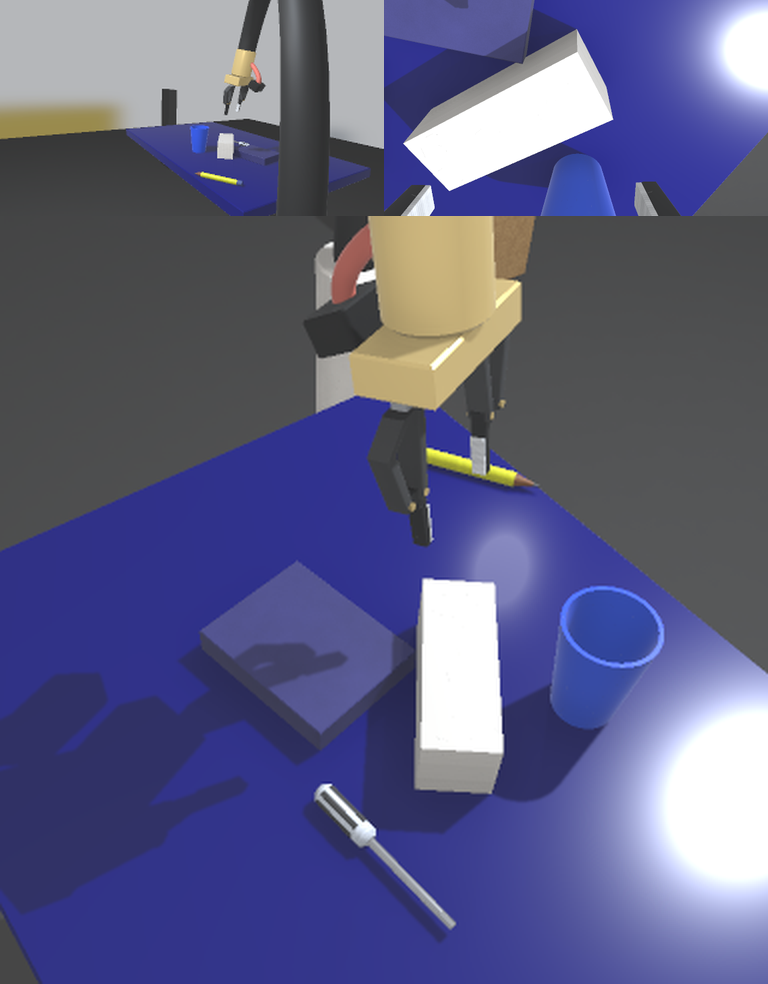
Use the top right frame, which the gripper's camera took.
sideways move to the cup (cm): right by 2
vertical error from the gripper axis to the cup, wrist view (cm): down by 6
